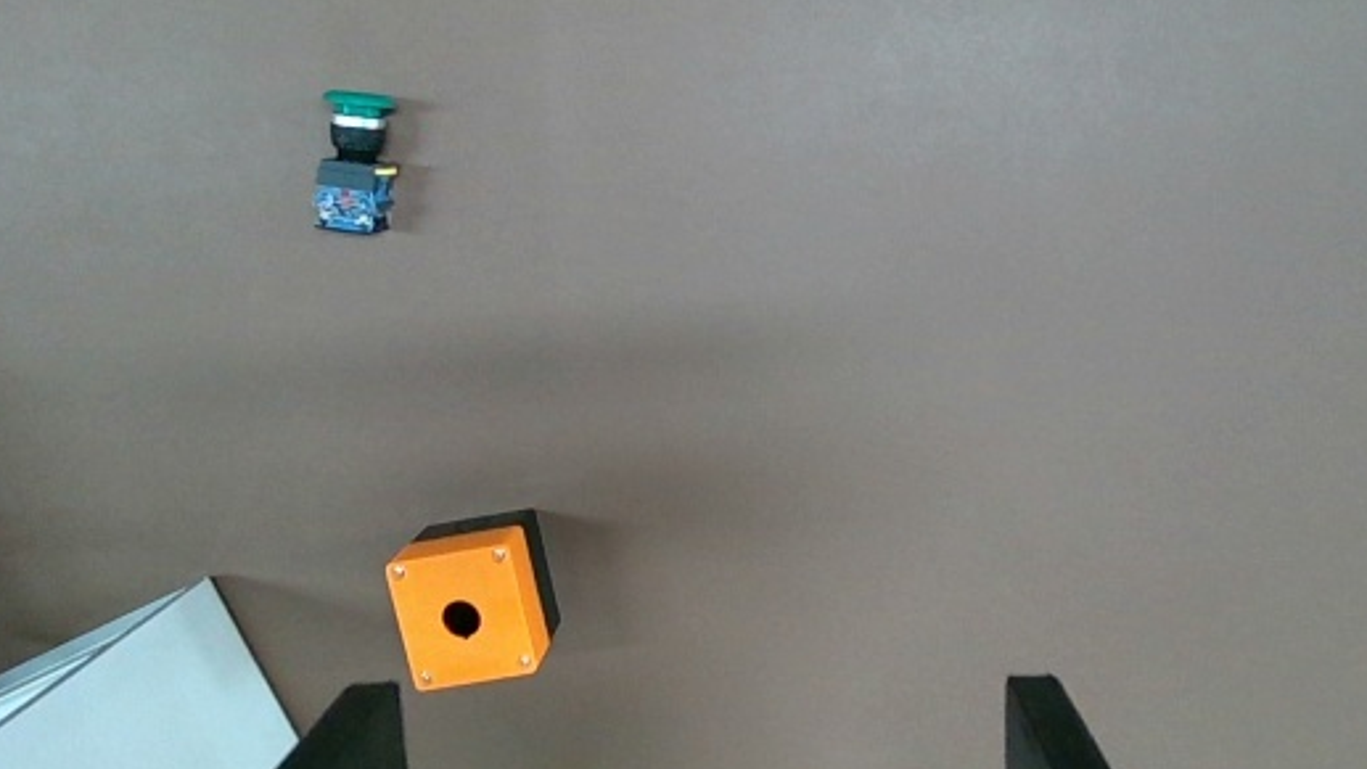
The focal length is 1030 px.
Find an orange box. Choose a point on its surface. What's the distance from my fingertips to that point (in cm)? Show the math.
Where the fingertips would meet: at (705, 693), depth ≈ 16.4 cm
Orange box: at (469, 582), depth ≈ 57.0 cm
Forward = object depth - fingertip depth = 57.0 - 16.4 = 40.6 cm
Right of the fingertips ≈ -15.9 cm
Down from the fingertips ≈ 8.6 cm
Total distance = √(forward² + right² + down²) = √(40.6² + (-15.9)² + 8.6²) = 44.4 cm
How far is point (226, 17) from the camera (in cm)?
58.5
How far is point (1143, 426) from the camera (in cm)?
61.1
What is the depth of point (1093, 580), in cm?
62.7
